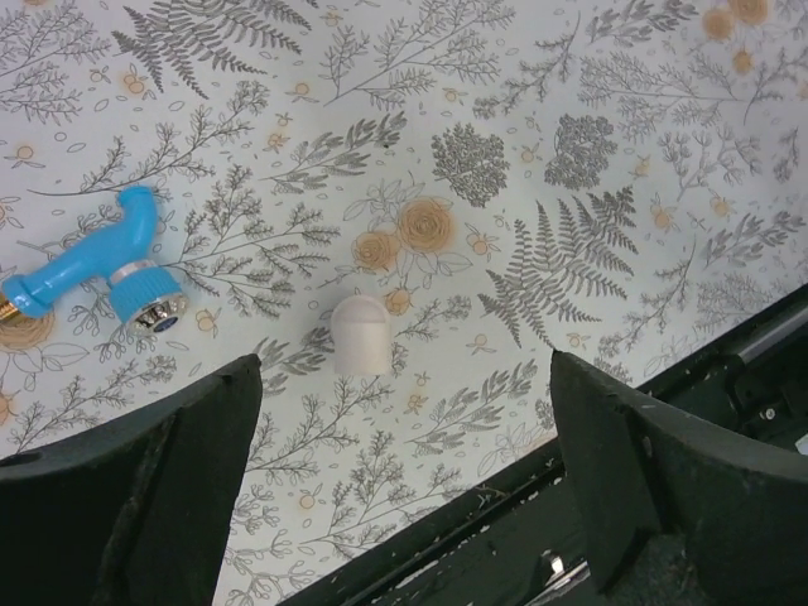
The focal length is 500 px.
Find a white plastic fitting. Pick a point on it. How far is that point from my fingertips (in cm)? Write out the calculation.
Where the fingertips would meet: pixel (404, 369), depth ≈ 14.9 cm
White plastic fitting: pixel (360, 318), depth ≈ 28.9 cm
Ahead = object depth − fingertip depth = 28.9 − 14.9 = 14.0 cm
Right of the fingertips ≈ -2.8 cm
Down from the fingertips ≈ -1.1 cm
Total distance = √(ahead² + right² + down²) = √(14.0² + (-2.8)² + (-1.1)²) = 14.3 cm
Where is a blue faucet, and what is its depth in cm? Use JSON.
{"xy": [147, 299], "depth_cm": 27.6}
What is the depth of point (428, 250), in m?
0.351
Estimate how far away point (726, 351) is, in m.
0.397
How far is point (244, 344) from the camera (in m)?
0.321
